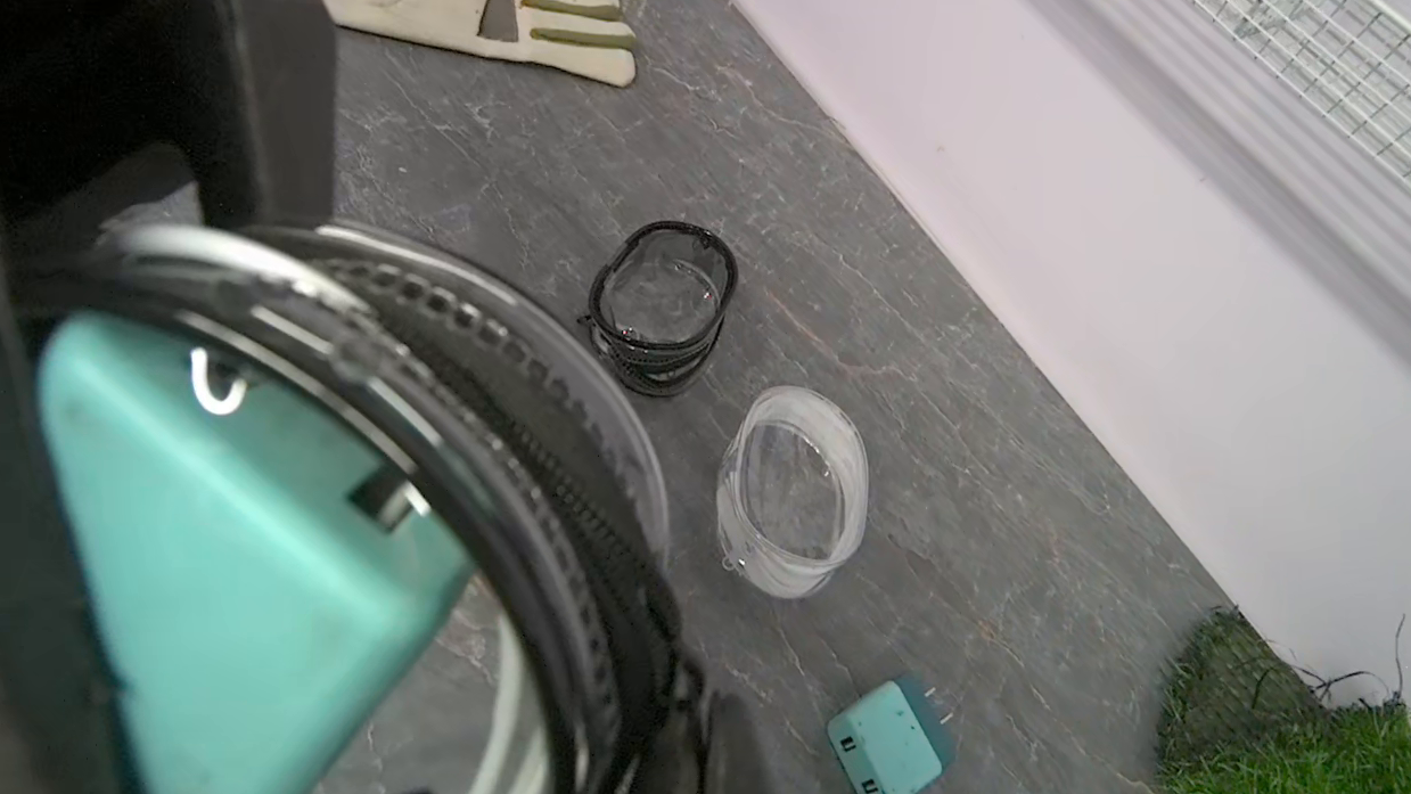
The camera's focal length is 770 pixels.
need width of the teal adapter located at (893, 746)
52 millimeters.
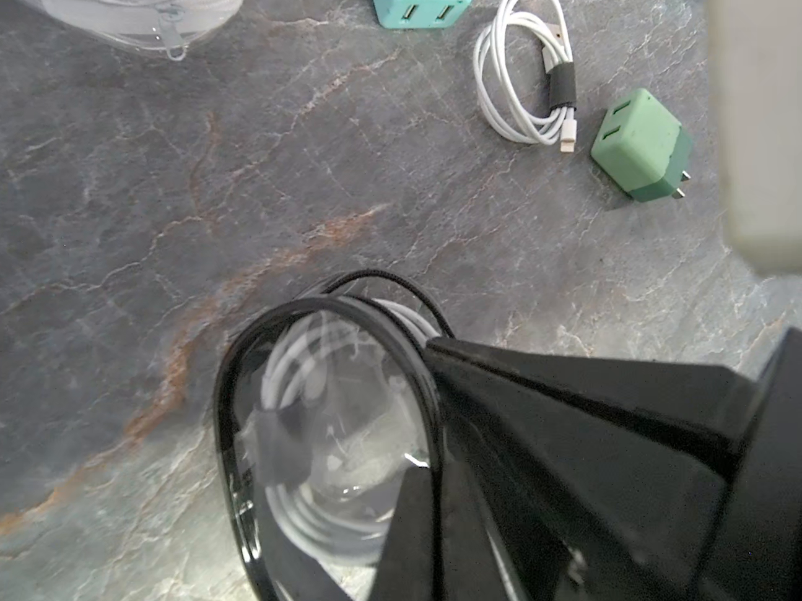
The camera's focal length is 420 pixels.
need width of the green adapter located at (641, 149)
54 millimeters.
